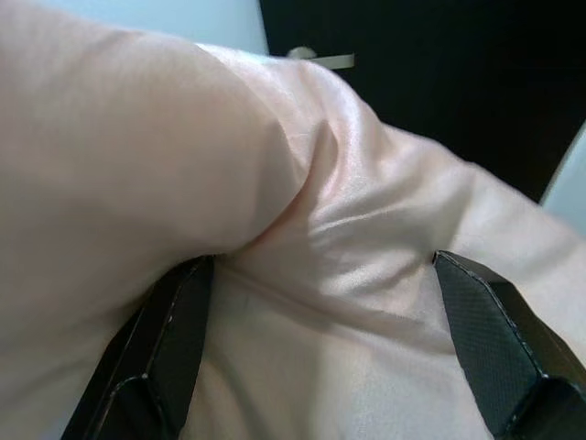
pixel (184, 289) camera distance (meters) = 0.082
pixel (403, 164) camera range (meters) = 0.112
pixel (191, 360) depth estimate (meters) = 0.085
